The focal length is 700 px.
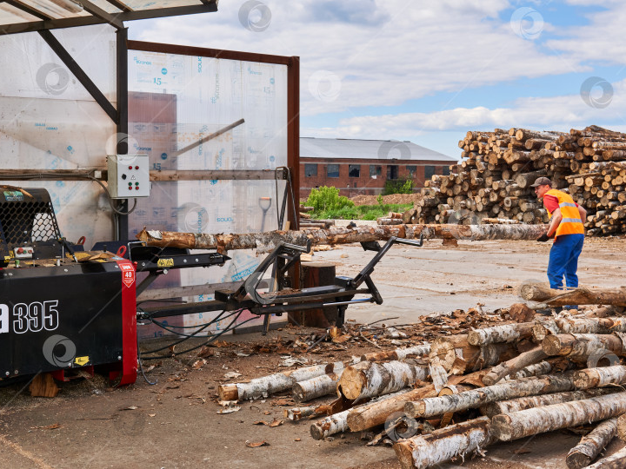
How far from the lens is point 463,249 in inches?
801

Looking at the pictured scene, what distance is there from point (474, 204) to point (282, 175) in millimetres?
17006

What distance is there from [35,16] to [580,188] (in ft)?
62.1

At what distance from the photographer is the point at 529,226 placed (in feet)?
33.4

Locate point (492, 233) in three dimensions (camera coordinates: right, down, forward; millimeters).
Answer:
(2433, -18, 9490)

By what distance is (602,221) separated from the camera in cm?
2190

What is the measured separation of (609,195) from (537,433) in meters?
18.2

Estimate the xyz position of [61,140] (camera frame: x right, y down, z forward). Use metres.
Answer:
(-2.85, -1.07, 7.91)

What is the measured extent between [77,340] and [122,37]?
3.77 m

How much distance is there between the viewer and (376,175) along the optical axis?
5426 centimetres

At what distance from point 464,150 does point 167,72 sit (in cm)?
1872

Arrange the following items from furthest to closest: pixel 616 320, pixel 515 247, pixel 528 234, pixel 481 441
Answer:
1. pixel 515 247
2. pixel 528 234
3. pixel 616 320
4. pixel 481 441

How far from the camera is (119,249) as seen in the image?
7.44 metres

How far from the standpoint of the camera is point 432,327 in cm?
916

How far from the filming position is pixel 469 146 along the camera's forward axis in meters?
25.4

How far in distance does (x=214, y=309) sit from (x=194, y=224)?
4.84ft

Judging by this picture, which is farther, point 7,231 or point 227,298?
point 227,298

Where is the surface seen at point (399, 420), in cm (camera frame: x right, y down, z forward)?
(63, 136, 509)

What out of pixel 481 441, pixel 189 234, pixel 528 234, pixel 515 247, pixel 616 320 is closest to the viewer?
pixel 481 441

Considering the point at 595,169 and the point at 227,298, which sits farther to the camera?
the point at 595,169

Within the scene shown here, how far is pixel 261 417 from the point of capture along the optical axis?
19.1 feet

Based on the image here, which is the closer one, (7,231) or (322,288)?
(7,231)

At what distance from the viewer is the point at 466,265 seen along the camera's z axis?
16.4 meters
